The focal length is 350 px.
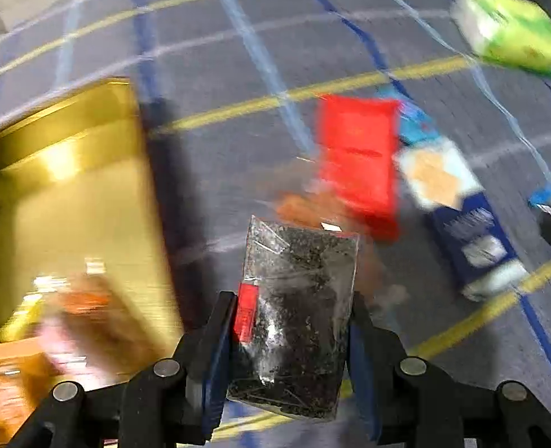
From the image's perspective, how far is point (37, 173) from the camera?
24.7cm

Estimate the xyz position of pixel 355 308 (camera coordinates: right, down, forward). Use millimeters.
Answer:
(24, 26, 104)

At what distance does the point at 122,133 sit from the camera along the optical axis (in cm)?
26.0

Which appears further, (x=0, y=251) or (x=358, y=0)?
(x=358, y=0)

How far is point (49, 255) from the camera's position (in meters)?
0.218

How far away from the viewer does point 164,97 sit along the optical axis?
277 millimetres

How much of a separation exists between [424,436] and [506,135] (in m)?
0.301

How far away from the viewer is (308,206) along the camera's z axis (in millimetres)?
196

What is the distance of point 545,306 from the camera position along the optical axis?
0.196 m

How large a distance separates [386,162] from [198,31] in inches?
9.60

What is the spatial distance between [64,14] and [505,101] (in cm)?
57.0

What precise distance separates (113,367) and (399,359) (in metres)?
0.134

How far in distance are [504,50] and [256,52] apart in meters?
0.269

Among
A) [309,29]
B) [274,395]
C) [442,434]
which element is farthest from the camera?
[309,29]

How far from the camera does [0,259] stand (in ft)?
0.707

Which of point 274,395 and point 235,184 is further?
point 235,184

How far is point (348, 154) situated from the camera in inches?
8.92

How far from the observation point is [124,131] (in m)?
0.261

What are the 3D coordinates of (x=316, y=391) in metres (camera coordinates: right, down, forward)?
(0.012, 0.051, 0.098)

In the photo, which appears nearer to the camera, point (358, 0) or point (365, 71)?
point (365, 71)

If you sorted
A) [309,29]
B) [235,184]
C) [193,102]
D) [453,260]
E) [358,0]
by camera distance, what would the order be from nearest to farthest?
[453,260], [235,184], [193,102], [309,29], [358,0]

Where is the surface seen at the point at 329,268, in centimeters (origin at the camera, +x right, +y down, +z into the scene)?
(1.6, 1.4, 10.3)

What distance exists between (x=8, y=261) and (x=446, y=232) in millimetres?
326
